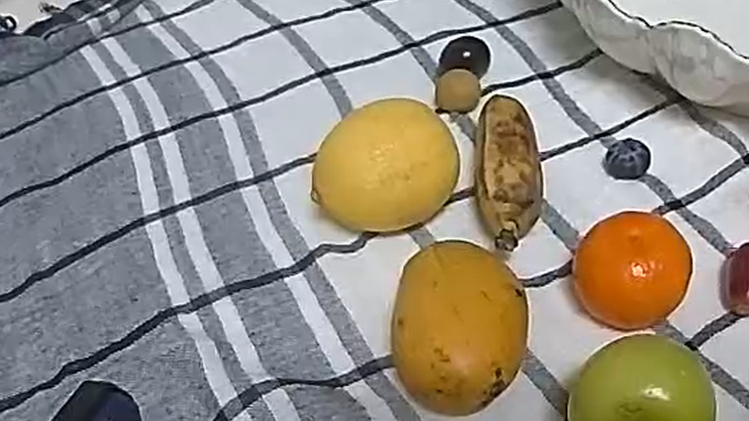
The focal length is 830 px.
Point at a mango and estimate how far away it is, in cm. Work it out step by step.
Location: (460, 326)
Endpoints: (389, 323), (527, 333)
Apparent span = sqrt((527 - 389)**2 + (333 - 323)**2) = 138 px
Physical span ~ 4.8 cm
Distance from the camera = focal length * physical span / apparent span = 830 * 4.8 / 138 = 28.9 cm
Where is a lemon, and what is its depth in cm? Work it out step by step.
Location: (386, 164)
Endpoints: (333, 222), (438, 117)
Apparent span = sqrt((438 - 333)**2 + (222 - 117)**2) = 148 px
Physical span ~ 6.2 cm
Distance from the camera = focal length * physical span / apparent span = 830 * 6.2 / 148 = 34.8 cm
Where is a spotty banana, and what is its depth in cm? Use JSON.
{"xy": [507, 171], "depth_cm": 35.1}
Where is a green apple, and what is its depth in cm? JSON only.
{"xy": [642, 406], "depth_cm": 24.3}
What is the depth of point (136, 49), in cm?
48.0
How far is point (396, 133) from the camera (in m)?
0.33
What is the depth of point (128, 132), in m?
0.41
